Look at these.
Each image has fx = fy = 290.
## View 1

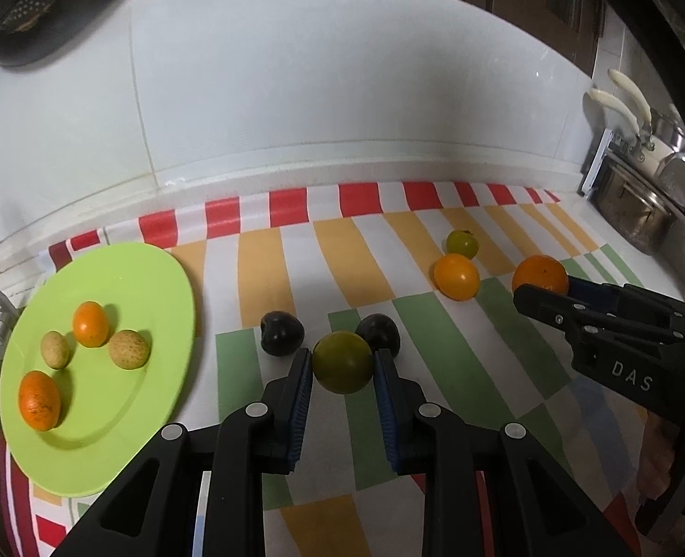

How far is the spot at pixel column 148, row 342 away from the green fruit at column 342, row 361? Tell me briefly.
Estimated: 0.14 m.
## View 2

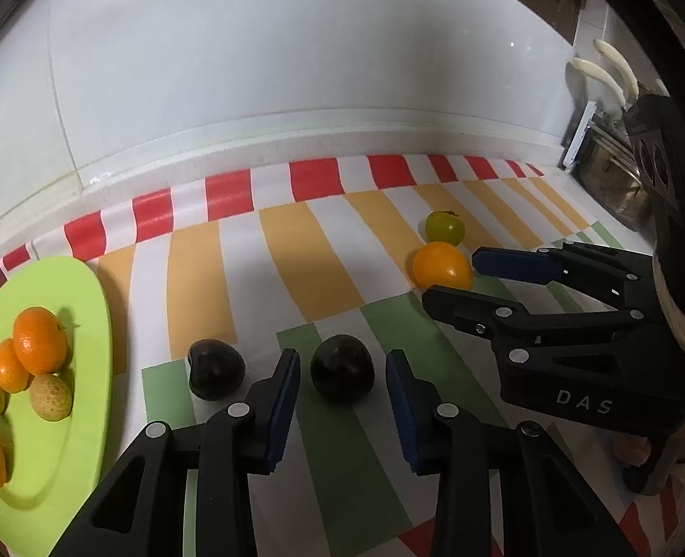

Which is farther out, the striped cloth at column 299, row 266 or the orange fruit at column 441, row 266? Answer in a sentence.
It would be the striped cloth.
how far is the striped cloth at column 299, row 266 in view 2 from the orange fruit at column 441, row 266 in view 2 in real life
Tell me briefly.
Roughly 0.09 m in a straight line.
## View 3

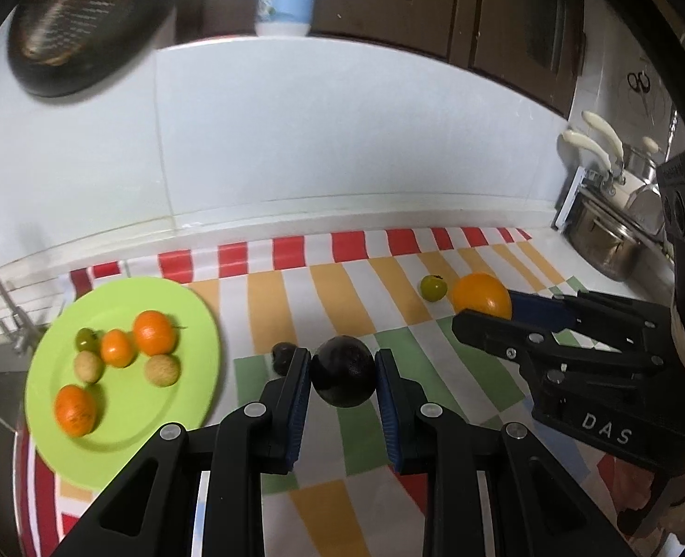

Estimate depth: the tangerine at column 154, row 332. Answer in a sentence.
I'd say 0.19 m.
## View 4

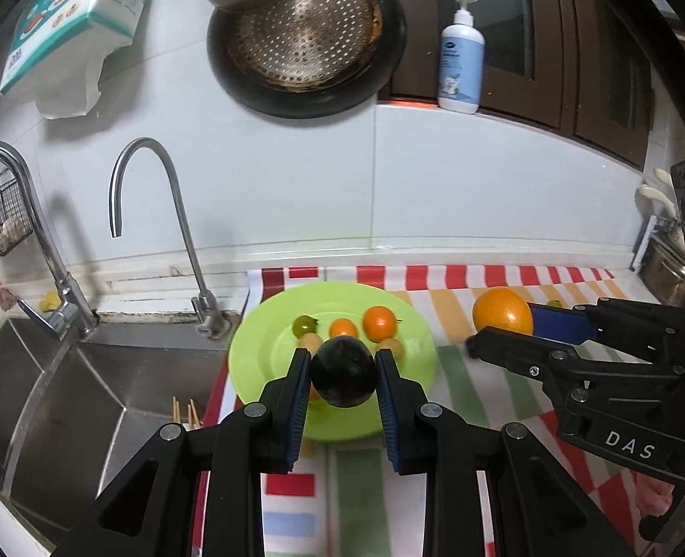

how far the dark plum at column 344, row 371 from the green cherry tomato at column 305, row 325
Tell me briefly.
Straight line: 0.21 m.
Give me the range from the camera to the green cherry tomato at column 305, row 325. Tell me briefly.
About 0.31 m from the camera.
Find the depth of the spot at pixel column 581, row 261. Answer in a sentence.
It's roughly 0.44 m from the lens.
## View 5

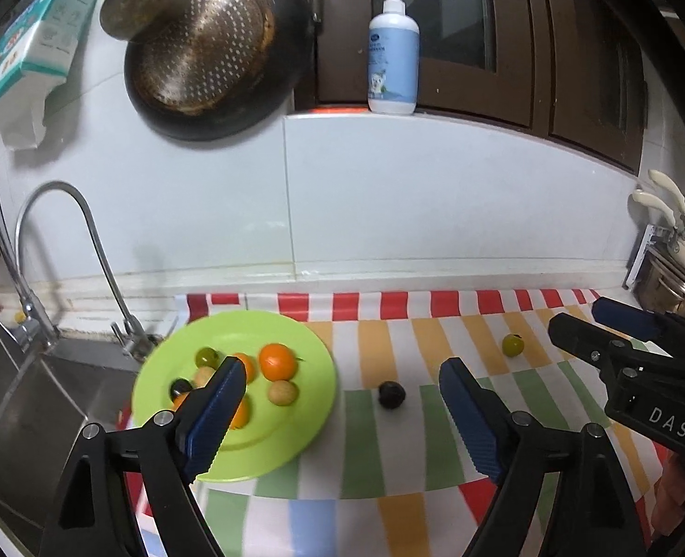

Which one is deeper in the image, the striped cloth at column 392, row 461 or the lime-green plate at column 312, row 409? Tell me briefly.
The lime-green plate, I'd say.
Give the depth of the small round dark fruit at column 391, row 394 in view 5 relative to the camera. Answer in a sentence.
It's 0.25 m away.
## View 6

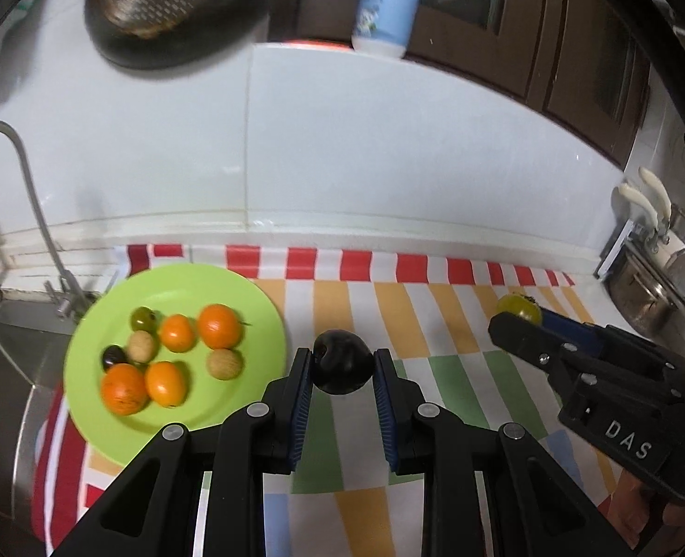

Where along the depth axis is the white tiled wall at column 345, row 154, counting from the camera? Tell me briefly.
0.28 m, roughly.
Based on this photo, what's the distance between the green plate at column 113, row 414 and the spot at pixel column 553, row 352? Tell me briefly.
Best guess: 0.30 m.
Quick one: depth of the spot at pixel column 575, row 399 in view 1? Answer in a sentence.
Its depth is about 0.15 m.
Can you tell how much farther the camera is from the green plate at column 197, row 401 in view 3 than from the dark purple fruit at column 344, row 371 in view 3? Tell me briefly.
Estimated 0.07 m.
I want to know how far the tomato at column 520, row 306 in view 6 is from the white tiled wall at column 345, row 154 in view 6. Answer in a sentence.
It's about 0.23 m.
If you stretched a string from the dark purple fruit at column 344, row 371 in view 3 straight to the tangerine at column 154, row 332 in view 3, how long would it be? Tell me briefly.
Approximately 0.17 m.
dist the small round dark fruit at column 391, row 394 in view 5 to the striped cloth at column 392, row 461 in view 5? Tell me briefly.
About 0.06 m, straight-line.
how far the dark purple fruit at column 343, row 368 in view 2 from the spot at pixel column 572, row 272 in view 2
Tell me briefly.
0.13 m
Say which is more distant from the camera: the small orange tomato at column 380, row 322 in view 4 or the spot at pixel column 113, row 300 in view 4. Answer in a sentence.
The spot at pixel column 113, row 300 in view 4 is deeper.
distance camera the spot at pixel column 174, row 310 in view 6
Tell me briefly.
Looks like 0.25 m.
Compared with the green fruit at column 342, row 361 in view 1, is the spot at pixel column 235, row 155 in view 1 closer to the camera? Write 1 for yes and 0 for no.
0
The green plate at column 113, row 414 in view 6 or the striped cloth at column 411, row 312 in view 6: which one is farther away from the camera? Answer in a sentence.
It would be the striped cloth.
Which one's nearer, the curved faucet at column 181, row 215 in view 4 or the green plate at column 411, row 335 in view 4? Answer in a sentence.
Pretty sure it's the curved faucet.
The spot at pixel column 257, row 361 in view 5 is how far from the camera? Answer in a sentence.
That's 0.30 m.
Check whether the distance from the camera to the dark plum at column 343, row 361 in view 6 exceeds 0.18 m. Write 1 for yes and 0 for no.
0
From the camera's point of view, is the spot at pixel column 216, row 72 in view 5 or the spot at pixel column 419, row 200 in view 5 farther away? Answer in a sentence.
It would be the spot at pixel column 419, row 200 in view 5.
